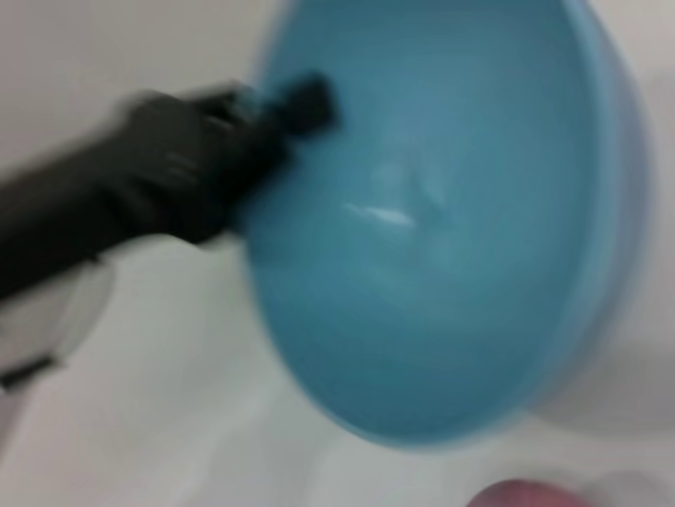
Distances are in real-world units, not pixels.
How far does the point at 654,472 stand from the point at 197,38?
0.467 meters

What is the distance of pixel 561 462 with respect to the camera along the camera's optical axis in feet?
1.042

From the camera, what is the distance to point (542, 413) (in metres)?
0.328

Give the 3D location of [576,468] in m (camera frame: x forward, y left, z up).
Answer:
(0.312, -0.112, -0.103)

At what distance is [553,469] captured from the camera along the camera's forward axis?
1.049 feet

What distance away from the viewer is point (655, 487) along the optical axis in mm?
283

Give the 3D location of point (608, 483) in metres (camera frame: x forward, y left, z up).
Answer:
(0.300, -0.122, -0.106)

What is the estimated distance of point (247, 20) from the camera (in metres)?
0.514

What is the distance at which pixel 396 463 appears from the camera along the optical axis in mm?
374

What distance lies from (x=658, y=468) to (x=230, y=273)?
35.9 cm

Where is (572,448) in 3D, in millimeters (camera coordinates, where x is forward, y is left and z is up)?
(315, -111, -94)

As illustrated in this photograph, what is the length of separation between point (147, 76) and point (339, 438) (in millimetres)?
405

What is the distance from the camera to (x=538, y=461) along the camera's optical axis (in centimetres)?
32.5

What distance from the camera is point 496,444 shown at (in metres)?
0.340

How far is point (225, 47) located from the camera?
1.809ft

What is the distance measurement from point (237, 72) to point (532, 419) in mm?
401

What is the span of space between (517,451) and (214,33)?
1.330 feet
